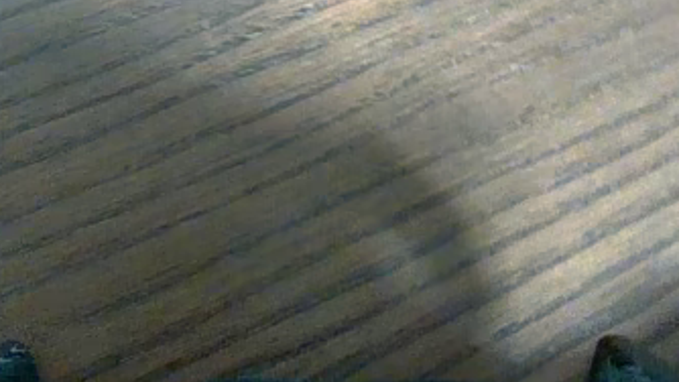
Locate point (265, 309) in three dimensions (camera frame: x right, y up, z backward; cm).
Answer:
(-1.2, -1.9, -11.1)

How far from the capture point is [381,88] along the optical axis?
0.122 metres

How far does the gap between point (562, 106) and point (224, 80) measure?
0.066 metres

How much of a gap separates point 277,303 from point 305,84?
39mm

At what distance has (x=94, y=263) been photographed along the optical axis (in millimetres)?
105

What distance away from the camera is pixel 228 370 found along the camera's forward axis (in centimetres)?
10.8

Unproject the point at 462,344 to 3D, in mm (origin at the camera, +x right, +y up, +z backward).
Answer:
(21, -26, -118)

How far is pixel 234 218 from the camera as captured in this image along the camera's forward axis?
11.2cm

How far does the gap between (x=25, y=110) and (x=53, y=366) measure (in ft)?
0.135

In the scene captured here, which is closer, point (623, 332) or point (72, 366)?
point (72, 366)

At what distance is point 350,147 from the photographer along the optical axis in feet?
0.390

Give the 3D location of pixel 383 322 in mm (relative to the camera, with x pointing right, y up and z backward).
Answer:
(7, -22, -115)

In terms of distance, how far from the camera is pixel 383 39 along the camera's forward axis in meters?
0.124

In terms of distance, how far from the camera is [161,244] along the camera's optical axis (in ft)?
0.355

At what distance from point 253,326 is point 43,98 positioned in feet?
0.169

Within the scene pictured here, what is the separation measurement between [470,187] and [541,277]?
0.81 inches

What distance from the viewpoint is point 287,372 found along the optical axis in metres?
0.110

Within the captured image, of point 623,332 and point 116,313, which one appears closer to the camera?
point 116,313

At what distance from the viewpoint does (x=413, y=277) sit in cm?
11.8

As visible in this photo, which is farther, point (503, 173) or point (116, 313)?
point (503, 173)

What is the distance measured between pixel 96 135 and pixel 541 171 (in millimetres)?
82
